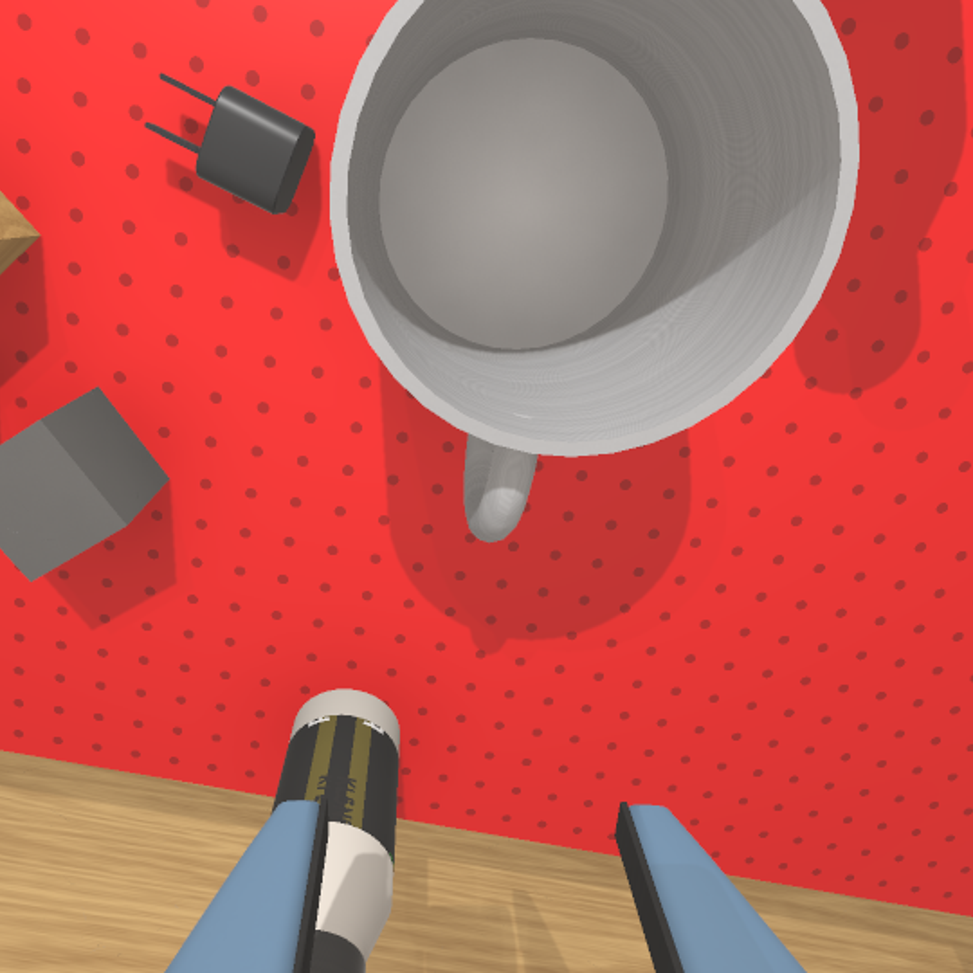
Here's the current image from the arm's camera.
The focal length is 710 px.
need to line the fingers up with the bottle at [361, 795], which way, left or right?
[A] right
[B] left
B
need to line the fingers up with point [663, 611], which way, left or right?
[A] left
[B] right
B
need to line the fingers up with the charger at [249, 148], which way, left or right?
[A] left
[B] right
A
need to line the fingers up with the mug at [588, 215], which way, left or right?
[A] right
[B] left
A
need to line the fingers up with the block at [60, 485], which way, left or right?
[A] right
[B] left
B
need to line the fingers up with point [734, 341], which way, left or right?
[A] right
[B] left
A
